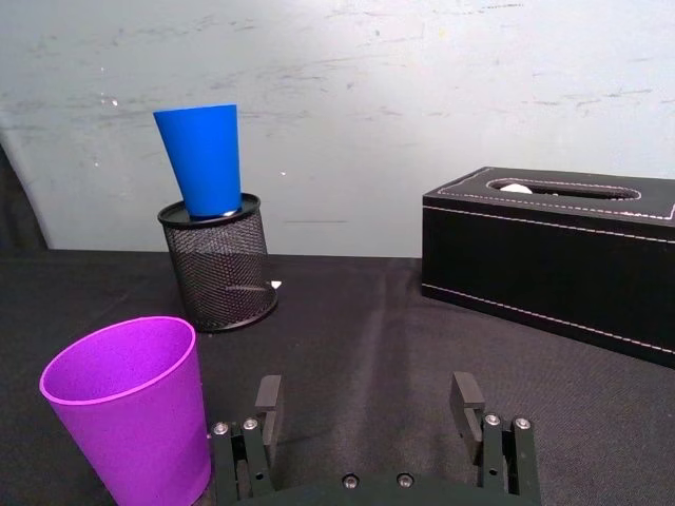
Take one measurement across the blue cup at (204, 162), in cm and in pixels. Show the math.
Physical size ~ 5.0 cm
Endpoints: (172, 165), (238, 159)
Size in the image = sqrt((238 - 172)**2 + (165 - 159)**2) = 66 px
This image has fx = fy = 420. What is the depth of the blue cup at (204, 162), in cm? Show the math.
Depth = focal length * physical size / size in the image = 420 * 5.0 / 66 = 31.8 cm
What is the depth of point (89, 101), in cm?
79.8
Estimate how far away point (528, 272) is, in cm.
31.3
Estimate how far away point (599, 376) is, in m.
0.269
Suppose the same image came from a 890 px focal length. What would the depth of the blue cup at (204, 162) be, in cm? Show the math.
Depth = focal length * physical size / size in the image = 890 * 5.0 / 66 = 67.4 cm
